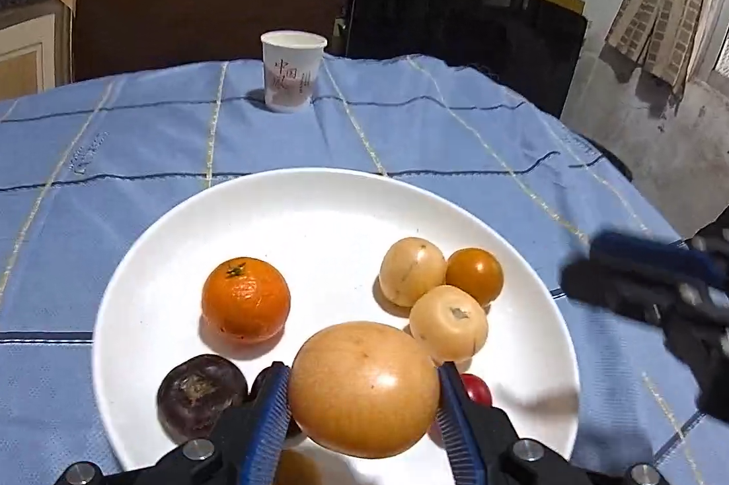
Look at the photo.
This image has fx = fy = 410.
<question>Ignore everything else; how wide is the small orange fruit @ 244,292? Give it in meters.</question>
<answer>0.04 meters</answer>
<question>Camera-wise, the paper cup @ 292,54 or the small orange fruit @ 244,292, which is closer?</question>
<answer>The small orange fruit</answer>
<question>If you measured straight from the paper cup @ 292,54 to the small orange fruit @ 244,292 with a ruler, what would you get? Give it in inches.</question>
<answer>12 inches</answer>
